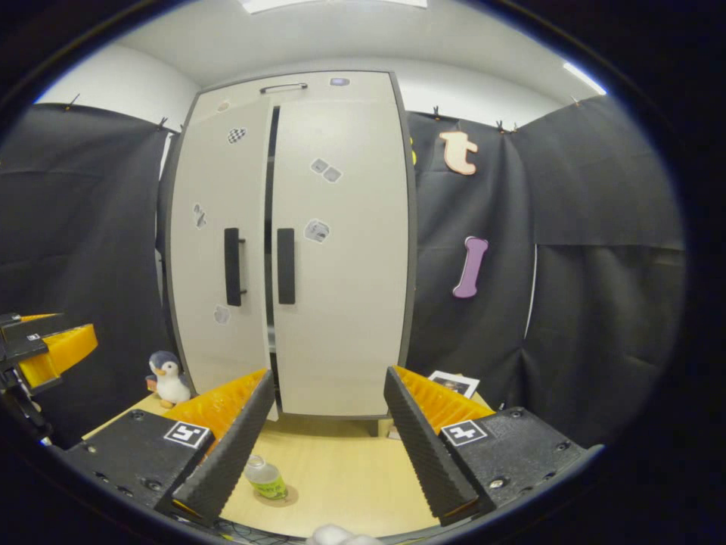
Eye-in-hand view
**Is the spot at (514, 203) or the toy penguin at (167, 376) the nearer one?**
The toy penguin at (167, 376)

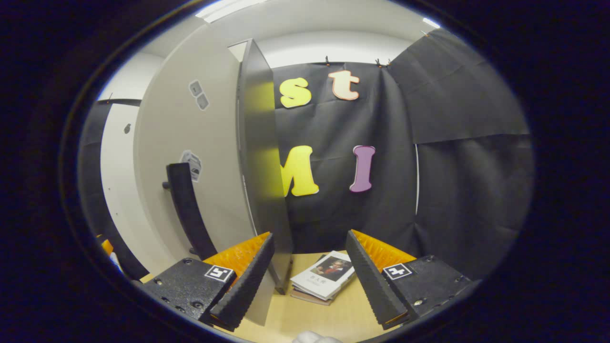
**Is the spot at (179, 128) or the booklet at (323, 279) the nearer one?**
The spot at (179, 128)

